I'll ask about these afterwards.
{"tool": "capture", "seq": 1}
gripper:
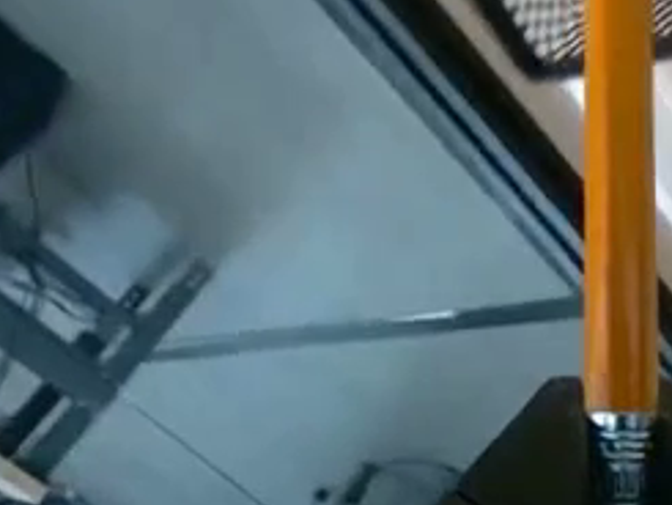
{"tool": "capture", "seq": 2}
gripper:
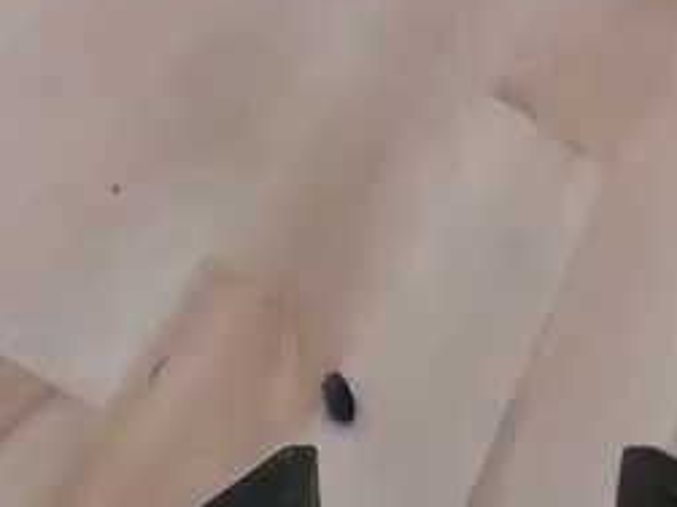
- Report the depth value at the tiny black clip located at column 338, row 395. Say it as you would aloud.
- Twenty-two centimetres
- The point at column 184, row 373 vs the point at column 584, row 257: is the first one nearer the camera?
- Yep
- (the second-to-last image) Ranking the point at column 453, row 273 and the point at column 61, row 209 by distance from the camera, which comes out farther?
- The point at column 61, row 209
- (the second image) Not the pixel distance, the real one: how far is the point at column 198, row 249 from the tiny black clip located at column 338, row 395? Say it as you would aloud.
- Five centimetres
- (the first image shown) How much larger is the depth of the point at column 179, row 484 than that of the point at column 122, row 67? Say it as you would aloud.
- One hundred fifty-seven centimetres
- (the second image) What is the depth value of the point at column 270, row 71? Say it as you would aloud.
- Twenty-six centimetres
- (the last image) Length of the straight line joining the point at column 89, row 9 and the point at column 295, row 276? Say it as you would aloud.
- Nine centimetres
